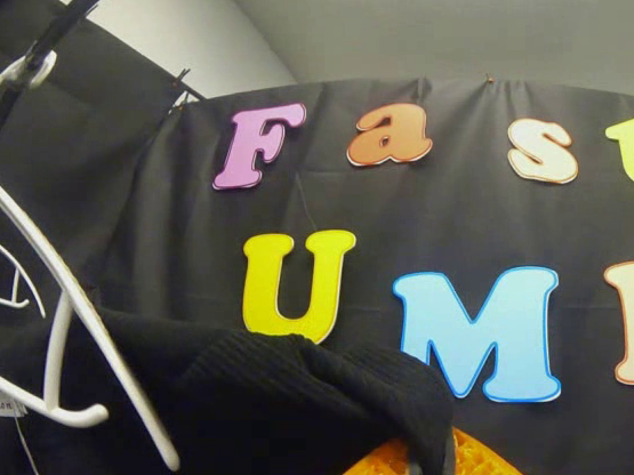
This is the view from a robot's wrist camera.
Which object, the spot at column 408, row 157 or the spot at column 370, row 337, has more distance to the camera?
A. the spot at column 370, row 337
B. the spot at column 408, row 157
-> B
How much depth separates the spot at column 495, row 304 from the spot at column 219, row 303?
A. 25 cm
B. 102 cm
C. 206 cm
D. 51 cm
-> A
Compared with the spot at column 468, row 104, is the spot at column 633, row 183 closer to the camera?
A. No
B. Yes
-> B
Along the viewing direction, how far away is the spot at column 451, row 80?
A. 146 cm
B. 98 cm
C. 66 cm
-> B
Give me the direct distance from the spot at column 495, row 304 to the spot at column 219, row 303.
A. 66 cm
B. 142 cm
C. 45 cm
D. 97 cm
-> A
